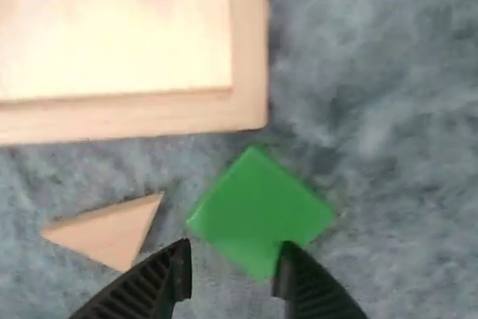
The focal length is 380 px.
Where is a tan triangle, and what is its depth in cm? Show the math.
Pixel: (107, 231)
Opposite edges: (101, 209), (117, 269)
Apparent size = √((117 − 101)² + (269 − 209)²) = 62 px
Actual size ≈ 2.3 cm
Depth = focal length × actual size / apparent size = 380 × 2.3 / 62 = 14.1 cm
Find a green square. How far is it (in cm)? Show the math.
Pixel: (260, 211)
Opposite edges: (226, 256), (294, 177)
Apparent size = √((294 − 226)² + (256 − 177)²) = 104 px
Actual size ≈ 3.6 cm
Depth = focal length × actual size / apparent size = 380 × 3.6 / 104 = 13.2 cm
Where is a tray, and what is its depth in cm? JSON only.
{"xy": [250, 66], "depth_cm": 10.5}
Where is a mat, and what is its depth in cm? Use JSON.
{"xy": [412, 117], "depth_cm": 11.7}
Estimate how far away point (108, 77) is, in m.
0.114
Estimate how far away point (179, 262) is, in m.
0.110
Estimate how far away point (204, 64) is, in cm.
11.1
